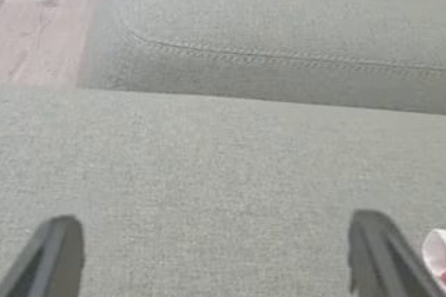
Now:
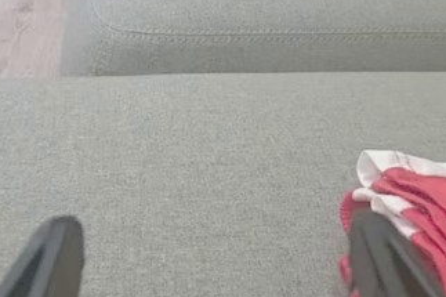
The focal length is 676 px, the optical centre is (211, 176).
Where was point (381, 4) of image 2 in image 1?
[430, 38]
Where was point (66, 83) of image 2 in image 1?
[83, 96]
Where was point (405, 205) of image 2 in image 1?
out of view
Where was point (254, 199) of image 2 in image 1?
[288, 264]
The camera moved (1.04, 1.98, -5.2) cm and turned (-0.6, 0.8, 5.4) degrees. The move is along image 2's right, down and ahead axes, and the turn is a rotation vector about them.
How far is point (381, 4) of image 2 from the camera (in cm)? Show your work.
Same point in image 1: (430, 38)
Lens distortion: small
With the camera's turn undone = (430, 38) rotated by (0.6, -0.8, -5.4) degrees = (406, 12)
Shift in x = 406 − 381 = 25 px
Pixels from centre = 406 − 211 = 195 px
Depth = (focal length × move right − pixels from centre × move ahead) / shift = (676 × 1.04 − 195 × (-5.2)) / 25 = (703.04 − (-1014)) / 25 = 1717.04 / 25 = 68.7 cm
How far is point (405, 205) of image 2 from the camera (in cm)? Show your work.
Same point in image 1: out of view, so can't triangulate
Estimated depth ≈ 24.9 cm
